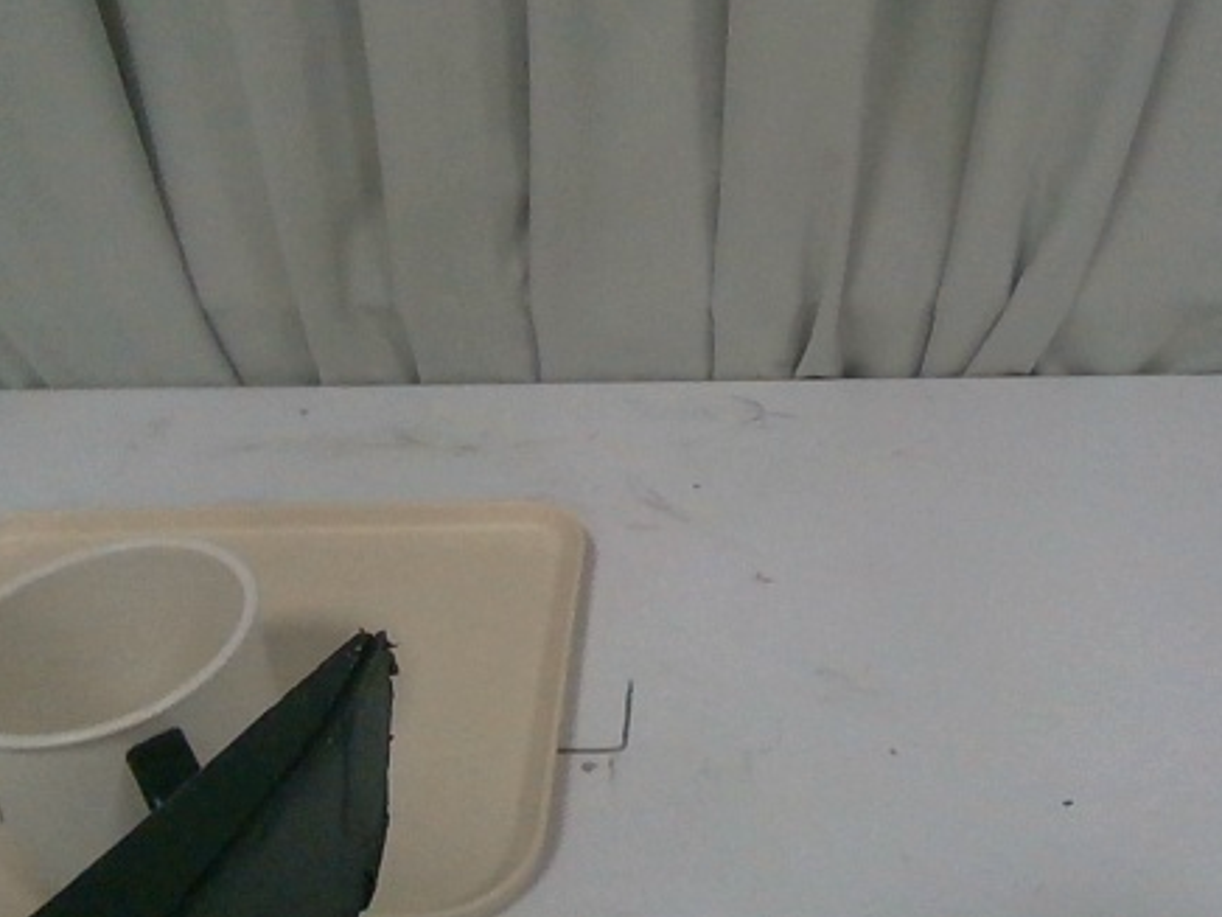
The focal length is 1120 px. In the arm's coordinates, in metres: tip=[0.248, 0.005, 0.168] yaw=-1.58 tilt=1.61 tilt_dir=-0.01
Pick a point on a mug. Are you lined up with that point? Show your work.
Mug: pixel (82, 671)
Where the gripper would land if lowered straight down: below the picture
Offset right in the picture ≈ -0.238 m
Offset up in the picture ≈ 0.225 m
Picture right, in the arm's axes = (cos(yaw), sin(yaw)) = (cos(-1.58), sin(-1.58)) = (-0.009, -1.000)
Picture up, in the arm's axes = (-sin(yaw), cos(yaw)) = (1.000, -0.009)
Move = offset right * picture right + offset up * picture up = -0.238 * (-0.009, -1.000) + 0.225 * (1.000, -0.009) = (0.227, 0.236) m
Target = tip + move = (0.248, 0.005) + (0.227, 0.236) = (0.475, 0.241) m
Distance to move = sqrt(0.227^2 + 0.236^2) = 0.327 m
Lined up (within 0.02 m)? 0.327 >= 0.02, so no
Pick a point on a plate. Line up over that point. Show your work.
Plate: pixel (491, 685)
Where the gripper would land if lowered straight down: below the picture
Offset right in the picture ≈ -0.102 m
Offset up in the picture ≈ 0.266 m
Picture right, in the arm's axes = (cos(yaw), sin(yaw)) = (cos(-1.58), sin(-1.58)) = (-0.009, -1.000)
Picture up, in the arm's axes = (-sin(yaw), cos(yaw)) = (1.000, -0.009)
Move = offset right * picture right + offset up * picture up = -0.102 * (-0.009, -1.000) + 0.266 * (1.000, -0.009) = (0.267, 0.100) m
Target = tip + move = (0.248, 0.005) + (0.267, 0.100) = (0.515, 0.105) m
Distance to move = sqrt(0.267^2 + 0.100^2) = 0.285 m
Already lined up (within 0.02 m)? 0.285 >= 0.02, so no
